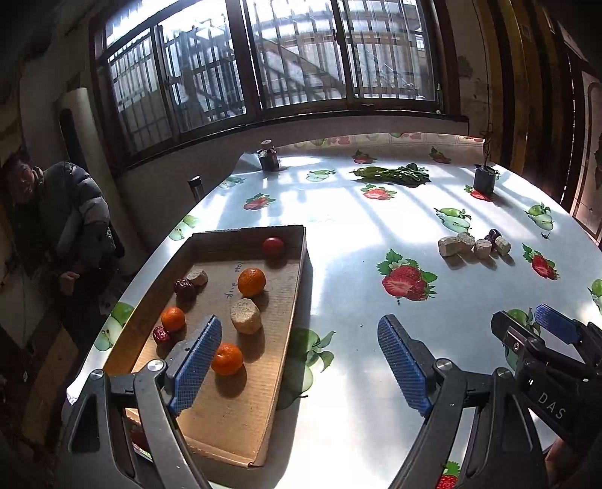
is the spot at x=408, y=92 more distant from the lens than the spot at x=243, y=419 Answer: yep
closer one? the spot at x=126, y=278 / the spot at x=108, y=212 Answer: the spot at x=108, y=212
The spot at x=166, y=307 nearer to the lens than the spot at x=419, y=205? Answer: yep
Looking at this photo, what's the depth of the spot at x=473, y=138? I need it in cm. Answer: 54.7 centimetres
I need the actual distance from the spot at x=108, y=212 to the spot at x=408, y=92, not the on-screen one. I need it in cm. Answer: 176.5 centimetres
